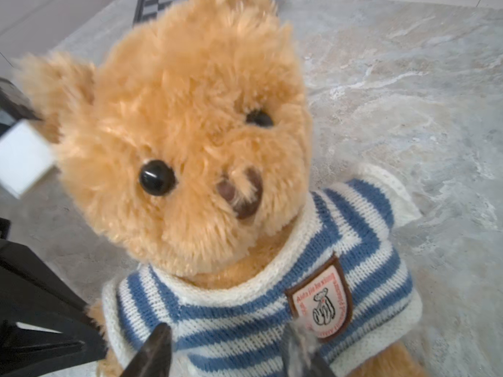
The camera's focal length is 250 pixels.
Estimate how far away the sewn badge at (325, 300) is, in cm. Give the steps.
Real size ~ 3.2 cm
Opposite edges: (308, 277), (344, 327)
Size in pixels = sqrt((344 - 308)**2 + (327 - 277)**2) = 62 px
Depth = focal length * real size / size in pixels = 250 * 3.2 / 62 = 12.9 cm
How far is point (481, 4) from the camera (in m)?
0.373
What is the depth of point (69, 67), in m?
0.109
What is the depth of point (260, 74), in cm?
10.1
